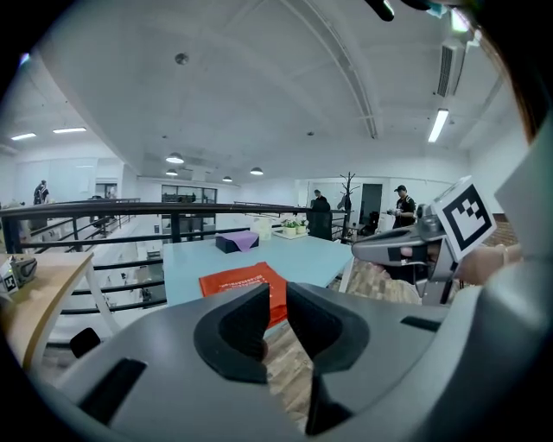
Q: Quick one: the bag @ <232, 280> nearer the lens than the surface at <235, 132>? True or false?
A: true
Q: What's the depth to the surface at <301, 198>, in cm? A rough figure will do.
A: About 499 cm from the camera.
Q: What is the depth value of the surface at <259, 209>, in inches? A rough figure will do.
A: Roughly 50 in from the viewpoint.
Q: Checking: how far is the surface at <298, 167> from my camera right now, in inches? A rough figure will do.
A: Depth: 180 in.
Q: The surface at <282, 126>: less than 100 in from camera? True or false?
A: false
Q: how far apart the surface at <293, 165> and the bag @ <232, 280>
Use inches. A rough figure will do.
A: Somewhere around 191 in.
